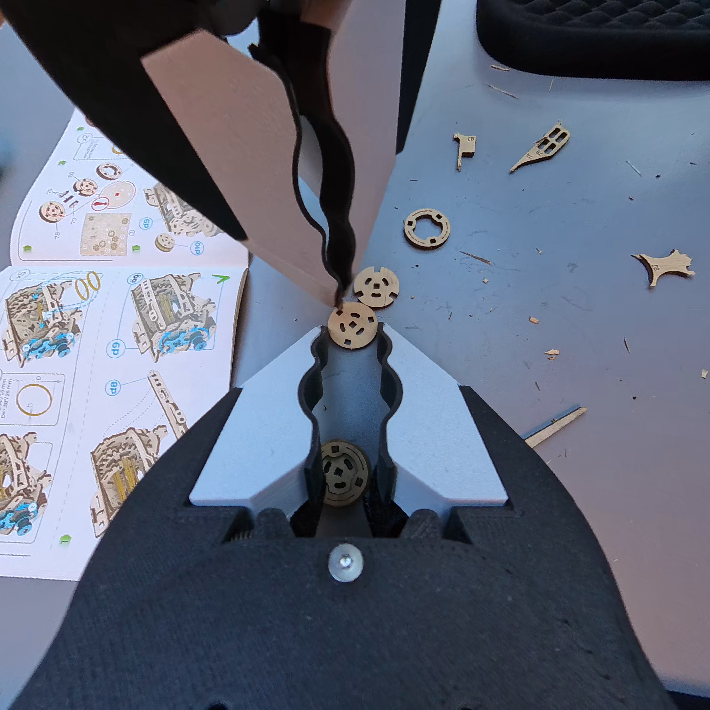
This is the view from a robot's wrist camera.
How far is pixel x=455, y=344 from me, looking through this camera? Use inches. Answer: Approximately 6.0 inches
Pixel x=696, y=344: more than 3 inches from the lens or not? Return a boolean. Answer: True
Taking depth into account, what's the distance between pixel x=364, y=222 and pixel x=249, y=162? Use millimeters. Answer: Approximately 48 millimeters
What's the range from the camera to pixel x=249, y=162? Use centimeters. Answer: Approximately 7.3 centimeters
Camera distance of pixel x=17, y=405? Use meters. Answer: Approximately 0.149 meters
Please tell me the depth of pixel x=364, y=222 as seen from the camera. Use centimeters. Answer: Approximately 11.1 centimeters
